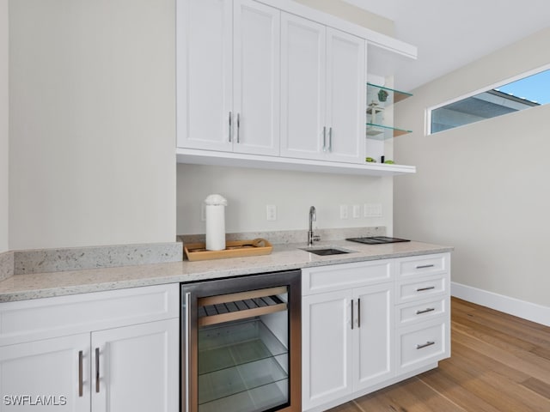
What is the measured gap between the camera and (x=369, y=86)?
2105 millimetres

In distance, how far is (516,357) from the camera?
207cm

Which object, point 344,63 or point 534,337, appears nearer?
point 344,63

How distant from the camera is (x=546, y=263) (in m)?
2.58

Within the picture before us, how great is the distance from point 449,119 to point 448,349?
2.85m

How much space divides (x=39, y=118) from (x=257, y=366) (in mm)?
1631

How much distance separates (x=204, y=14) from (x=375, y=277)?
6.03ft

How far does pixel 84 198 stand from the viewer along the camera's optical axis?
50.8 inches

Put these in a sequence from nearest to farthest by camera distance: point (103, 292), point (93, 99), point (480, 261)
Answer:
point (103, 292)
point (93, 99)
point (480, 261)

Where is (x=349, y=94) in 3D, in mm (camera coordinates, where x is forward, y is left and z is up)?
(1952, -545, 816)

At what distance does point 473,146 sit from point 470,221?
2.98 feet

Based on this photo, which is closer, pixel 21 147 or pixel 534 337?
pixel 21 147

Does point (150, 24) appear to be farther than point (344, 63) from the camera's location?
No

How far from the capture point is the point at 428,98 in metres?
3.68

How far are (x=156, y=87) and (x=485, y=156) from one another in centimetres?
347

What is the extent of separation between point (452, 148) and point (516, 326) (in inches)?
81.7

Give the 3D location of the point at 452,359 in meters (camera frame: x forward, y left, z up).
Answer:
(2.07, -1.38, -1.19)

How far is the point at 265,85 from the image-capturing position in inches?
65.9

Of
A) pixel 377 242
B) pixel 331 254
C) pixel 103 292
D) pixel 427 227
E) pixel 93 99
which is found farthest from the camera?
pixel 427 227

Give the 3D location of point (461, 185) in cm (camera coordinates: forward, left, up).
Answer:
(331, -231, 25)

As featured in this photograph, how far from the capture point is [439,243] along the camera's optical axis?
3.59m

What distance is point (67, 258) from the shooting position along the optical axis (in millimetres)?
1242

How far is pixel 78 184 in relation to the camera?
1.28 m
